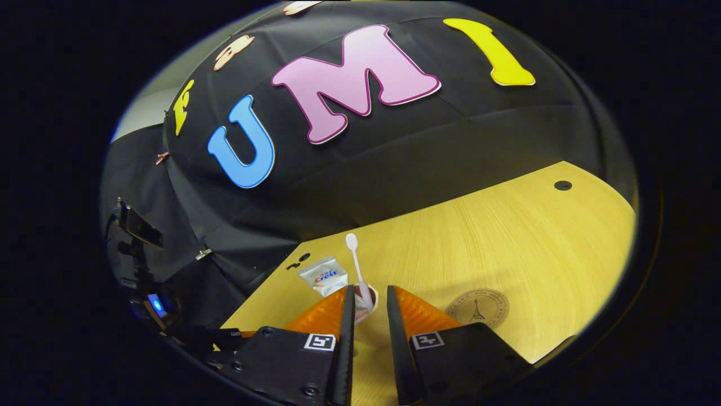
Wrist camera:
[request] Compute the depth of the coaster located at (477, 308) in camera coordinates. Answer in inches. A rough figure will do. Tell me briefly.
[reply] The camera sees the coaster located at (477, 308) at a depth of 7 inches.
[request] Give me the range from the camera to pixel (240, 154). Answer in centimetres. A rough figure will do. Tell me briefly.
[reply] The z-distance from the camera to pixel (240, 154) is 49 centimetres.
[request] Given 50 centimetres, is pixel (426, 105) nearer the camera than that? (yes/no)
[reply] Yes.
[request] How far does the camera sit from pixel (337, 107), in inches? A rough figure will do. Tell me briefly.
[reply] The z-distance from the camera to pixel (337, 107) is 15 inches.
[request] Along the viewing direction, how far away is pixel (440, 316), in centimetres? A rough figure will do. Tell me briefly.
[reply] The estimated depth of pixel (440, 316) from the camera is 8 centimetres.
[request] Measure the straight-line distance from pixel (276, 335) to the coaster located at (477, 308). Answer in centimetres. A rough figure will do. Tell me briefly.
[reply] The Euclidean distance from pixel (276, 335) to the coaster located at (477, 308) measures 24 centimetres.
